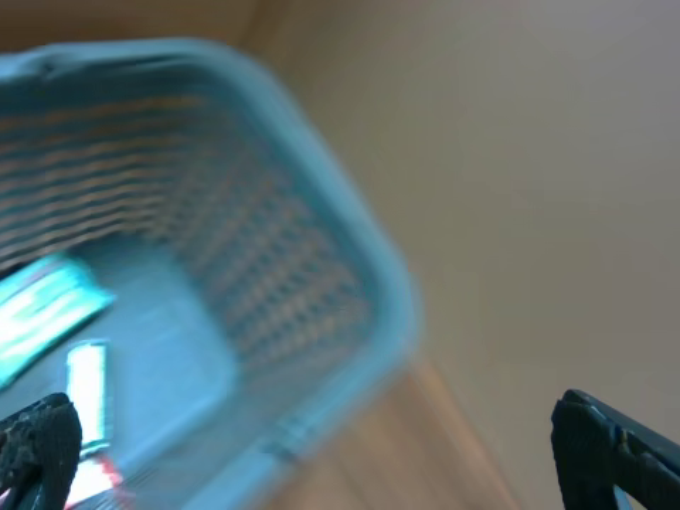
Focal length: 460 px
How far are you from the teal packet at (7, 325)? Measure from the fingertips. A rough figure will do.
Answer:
415 millimetres.
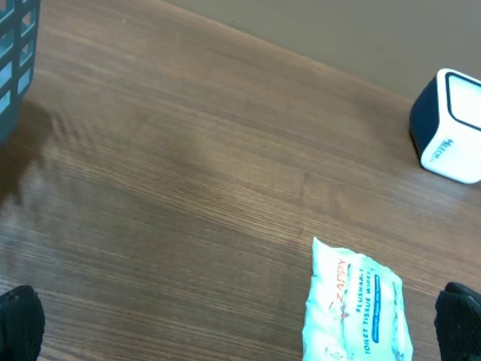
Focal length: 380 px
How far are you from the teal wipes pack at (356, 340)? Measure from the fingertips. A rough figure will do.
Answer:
176 millimetres.
